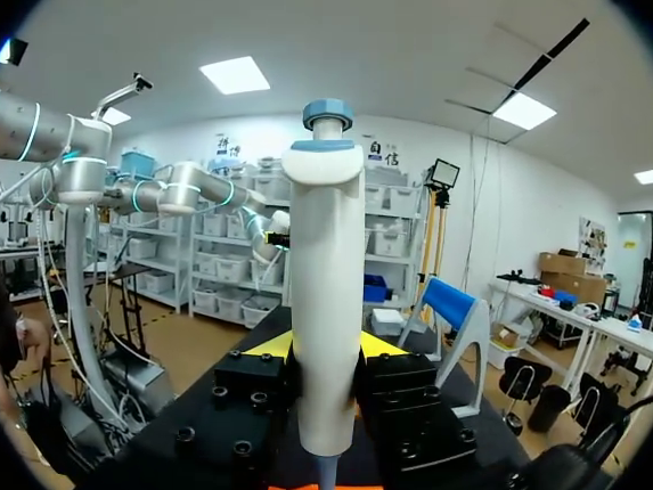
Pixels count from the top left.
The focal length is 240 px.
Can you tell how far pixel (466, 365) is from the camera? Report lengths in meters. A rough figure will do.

1.8 m

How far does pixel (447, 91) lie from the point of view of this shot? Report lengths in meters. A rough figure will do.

1.8 m

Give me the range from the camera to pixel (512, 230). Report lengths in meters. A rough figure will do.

2.5 m

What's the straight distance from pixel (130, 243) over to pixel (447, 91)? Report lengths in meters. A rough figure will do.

4.2 m

